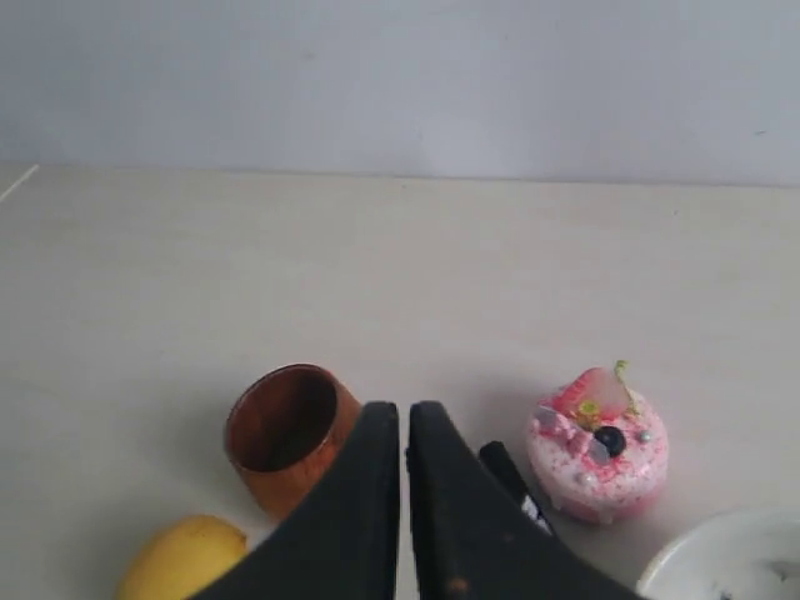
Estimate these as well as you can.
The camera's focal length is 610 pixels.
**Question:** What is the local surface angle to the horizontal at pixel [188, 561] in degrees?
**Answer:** 19

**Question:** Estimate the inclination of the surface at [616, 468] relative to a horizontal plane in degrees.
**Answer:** 19

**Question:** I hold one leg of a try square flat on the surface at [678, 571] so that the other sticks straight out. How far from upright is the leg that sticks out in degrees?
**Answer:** 69

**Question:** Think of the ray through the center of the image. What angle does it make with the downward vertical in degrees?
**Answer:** 47

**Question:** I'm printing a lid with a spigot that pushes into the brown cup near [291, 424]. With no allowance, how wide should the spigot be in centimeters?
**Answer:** 6.4

